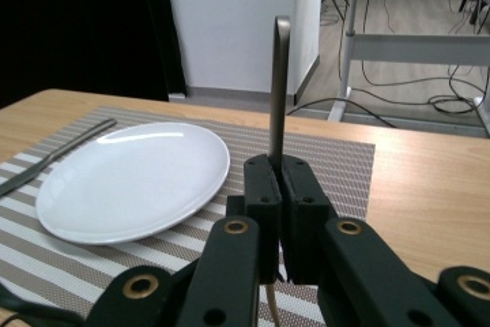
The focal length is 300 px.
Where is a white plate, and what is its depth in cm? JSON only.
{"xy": [131, 184], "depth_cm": 32.6}
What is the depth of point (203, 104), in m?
1.964
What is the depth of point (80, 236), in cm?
25.0
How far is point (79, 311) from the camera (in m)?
0.216
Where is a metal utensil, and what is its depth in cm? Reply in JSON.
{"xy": [33, 170], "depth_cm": 35.9}
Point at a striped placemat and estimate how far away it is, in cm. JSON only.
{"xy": [59, 273], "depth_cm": 24.3}
